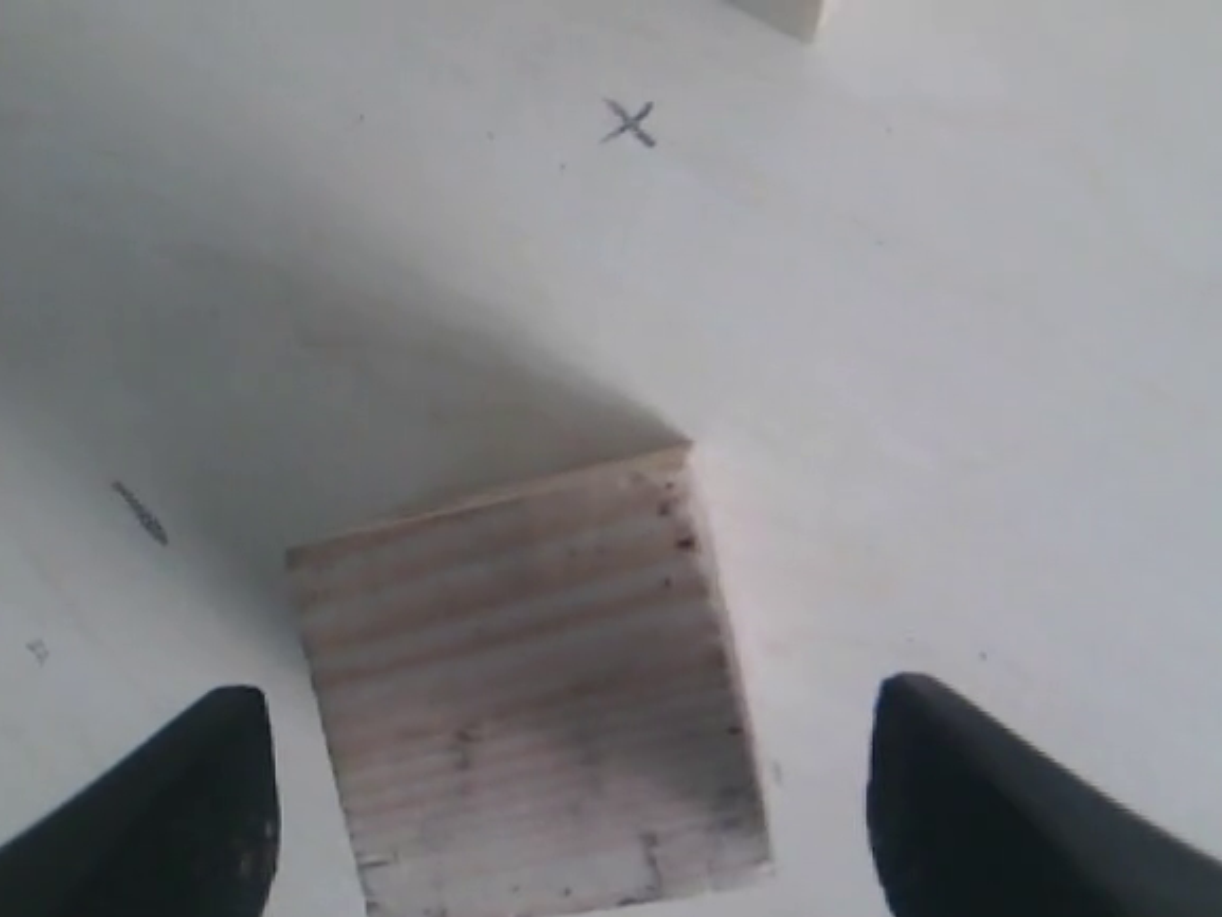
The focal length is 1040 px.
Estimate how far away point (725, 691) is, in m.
0.12
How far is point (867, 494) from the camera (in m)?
0.17
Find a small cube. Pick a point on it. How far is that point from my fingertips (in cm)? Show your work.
Where the fingertips would meet: at (575, 761), depth ≈ 12.0 cm
Small cube: at (524, 666), depth ≈ 12.4 cm
Forward = object depth - fingertip depth = 12.4 - 12.0 = 0.4 cm
Right of the fingertips ≈ -0.6 cm
Down from the fingertips ≈ -1.0 cm
Straight-line distance = √(forward² + right² + down²) = √(0.4² + (-0.6)² + (-1.0)²) = 1.2 cm
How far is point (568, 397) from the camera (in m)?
0.17
